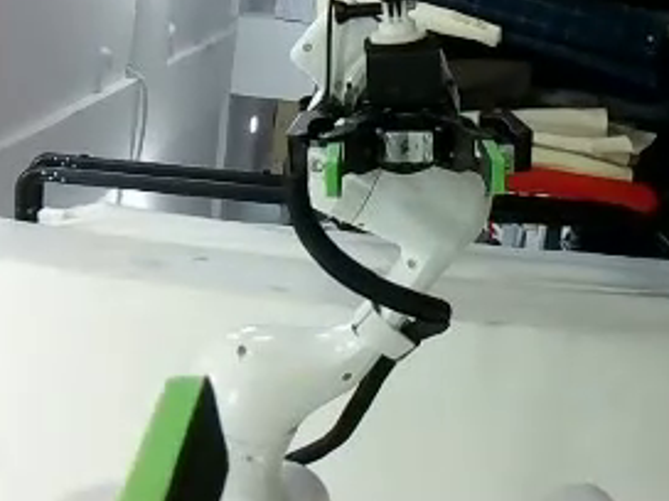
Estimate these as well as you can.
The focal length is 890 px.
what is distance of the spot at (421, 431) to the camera 196 cm.
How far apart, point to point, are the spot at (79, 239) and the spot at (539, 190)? 112 cm.
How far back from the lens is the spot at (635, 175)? 203 cm.
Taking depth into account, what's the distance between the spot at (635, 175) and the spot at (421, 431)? 78 cm.
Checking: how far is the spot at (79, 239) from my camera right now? 217 cm.
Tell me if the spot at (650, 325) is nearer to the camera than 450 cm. Yes.
